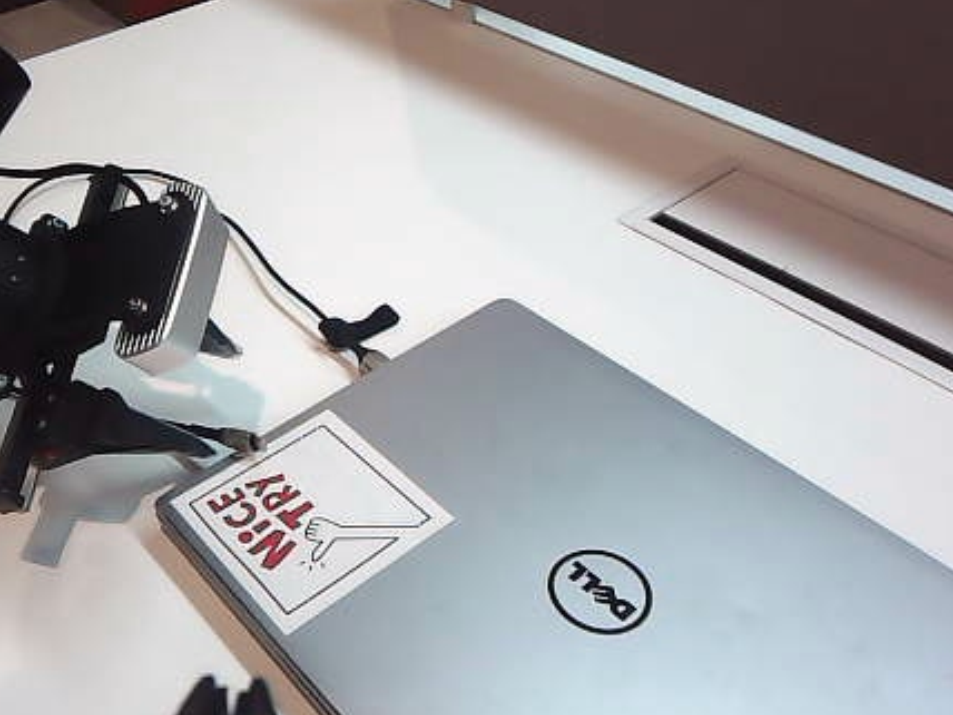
What does the sticker at (308, 520) measure across? Answer in a sentence.

That'd be about 8.8 centimetres.

Along the viewing direction, how far away is the sticker at (308, 520)? Tell me briefly.

Roughly 44.2 centimetres.

Find the distance between the laptop at (675, 622) and the camera. Tell me briefly.

39.4 centimetres.

